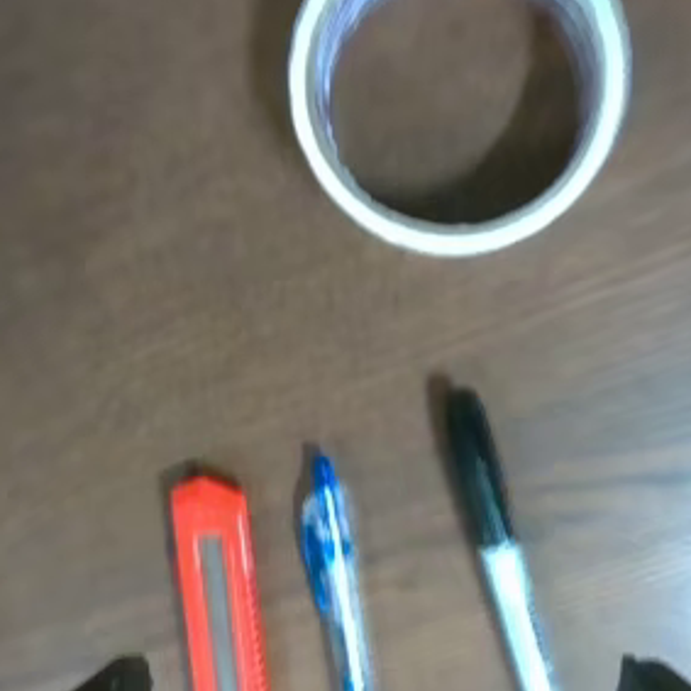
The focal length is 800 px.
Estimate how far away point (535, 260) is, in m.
0.244
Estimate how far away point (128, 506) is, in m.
0.266
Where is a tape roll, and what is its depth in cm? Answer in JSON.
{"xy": [589, 32], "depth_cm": 21.6}
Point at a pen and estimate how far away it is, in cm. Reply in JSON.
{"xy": [472, 445], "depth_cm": 24.9}
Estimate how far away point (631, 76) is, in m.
0.233
